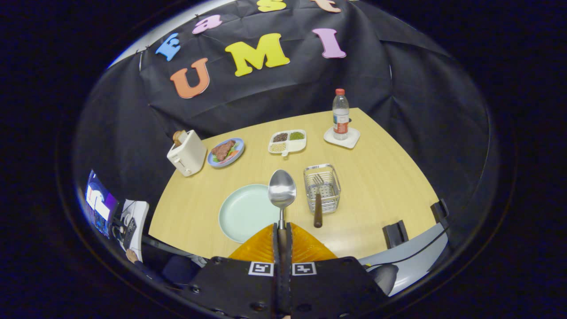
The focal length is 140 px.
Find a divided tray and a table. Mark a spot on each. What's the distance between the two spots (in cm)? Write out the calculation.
Divided tray: pixel (287, 141), depth ≈ 58.4 cm
Table: pixel (381, 186), depth ≈ 34.1 cm
Gap in the image plane ≈ 32.2 cm
Depth gap = 58.4 - 34.1 = 24.3 cm
Distance = sqrt(gap in the image plane^2 + depth gap^2) = sqrt(32.2^2 + 24.3^2) = 40.3 cm
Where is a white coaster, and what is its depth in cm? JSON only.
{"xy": [350, 141], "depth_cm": 50.8}
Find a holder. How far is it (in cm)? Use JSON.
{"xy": [322, 188], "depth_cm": 37.6}
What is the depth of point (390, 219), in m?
0.256
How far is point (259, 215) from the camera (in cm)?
35.5
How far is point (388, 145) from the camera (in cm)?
45.6
